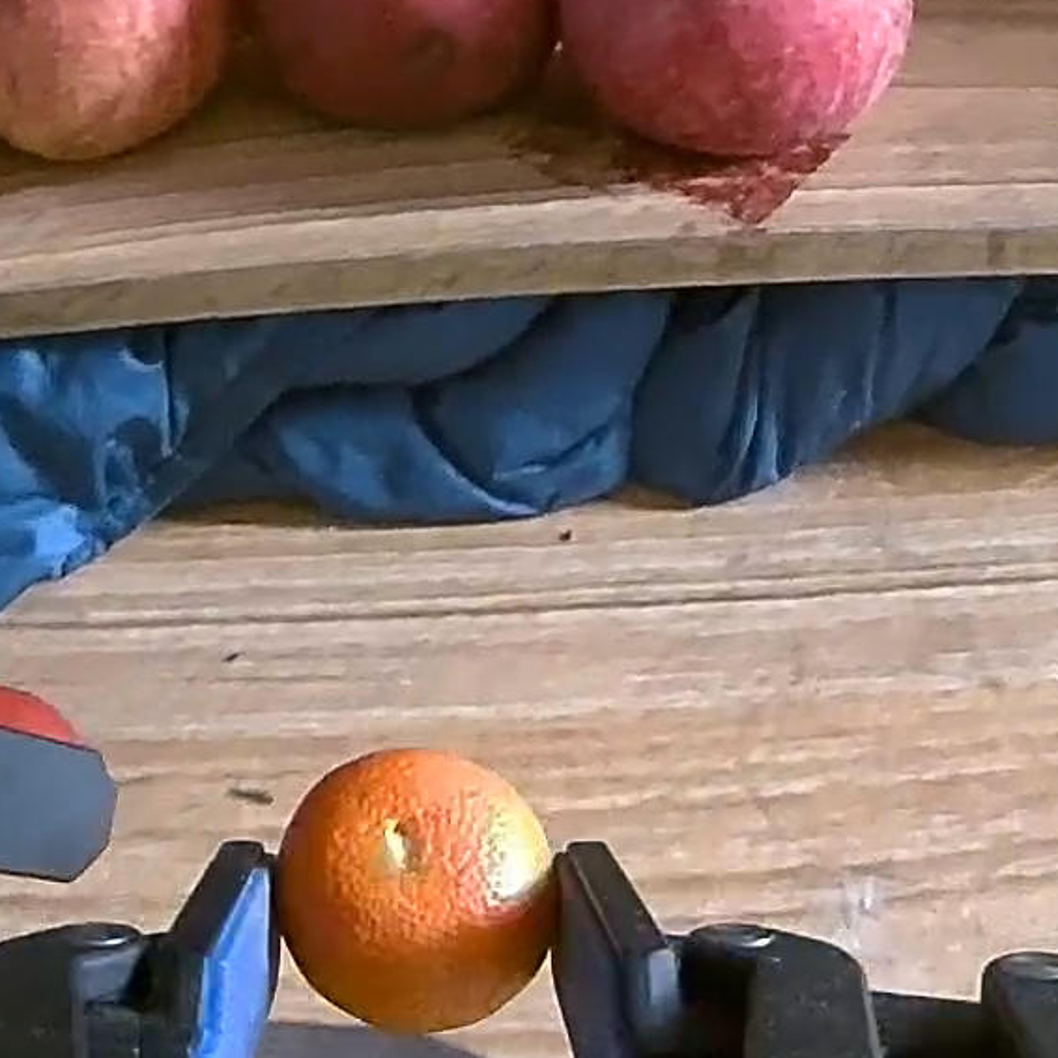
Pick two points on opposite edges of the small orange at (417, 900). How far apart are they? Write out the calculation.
Physical size ≈ 2.9 cm
Endpoints: (417, 748), (417, 1034)
Apparent size = 1034 − 748 = 286 px
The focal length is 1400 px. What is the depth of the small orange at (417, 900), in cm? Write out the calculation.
Depth = focal length × physical size ÷ apparent size = 1400 × 2.9 ÷ 286 = 14.2 cm
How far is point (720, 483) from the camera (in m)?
0.289
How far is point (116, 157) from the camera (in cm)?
29.8
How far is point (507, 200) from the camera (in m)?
0.266
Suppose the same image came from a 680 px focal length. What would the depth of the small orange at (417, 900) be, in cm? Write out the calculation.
Depth = focal length × physical size ÷ apparent size = 680 × 2.9 ÷ 286 = 6.9 cm
